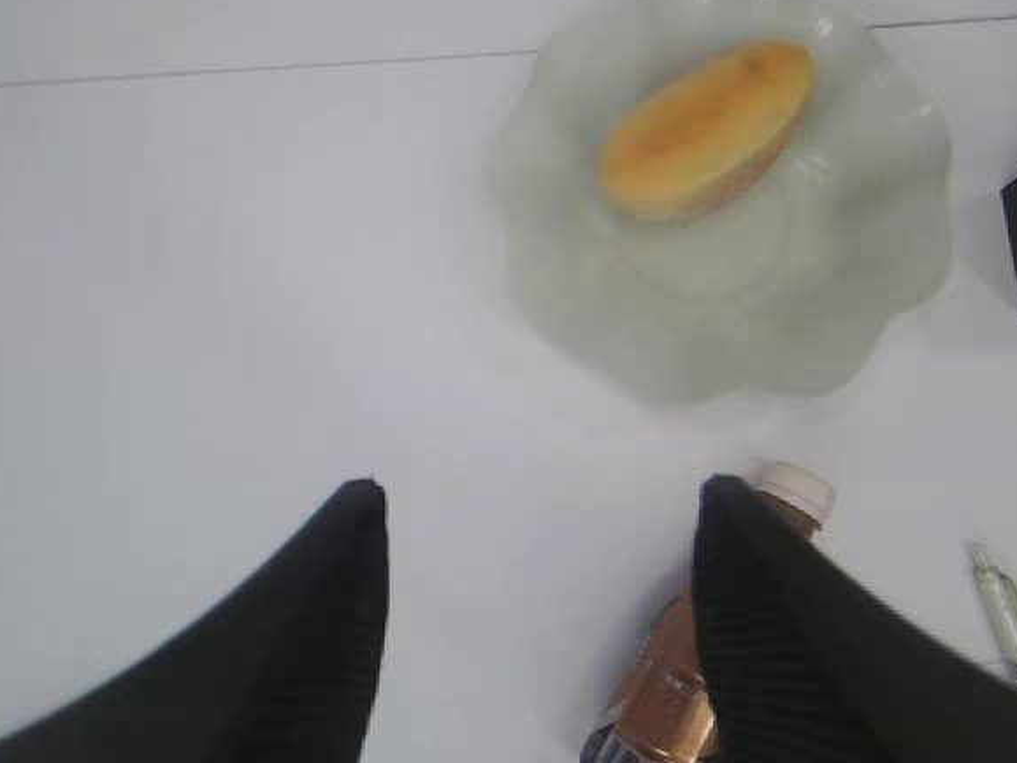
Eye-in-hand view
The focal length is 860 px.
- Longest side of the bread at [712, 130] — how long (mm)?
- 112 mm
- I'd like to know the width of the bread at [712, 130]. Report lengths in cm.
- 6.2 cm
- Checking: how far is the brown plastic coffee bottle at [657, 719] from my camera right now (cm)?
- 34.9 cm
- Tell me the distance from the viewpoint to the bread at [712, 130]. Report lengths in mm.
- 398 mm
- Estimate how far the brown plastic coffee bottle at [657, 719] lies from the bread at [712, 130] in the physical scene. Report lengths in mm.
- 254 mm
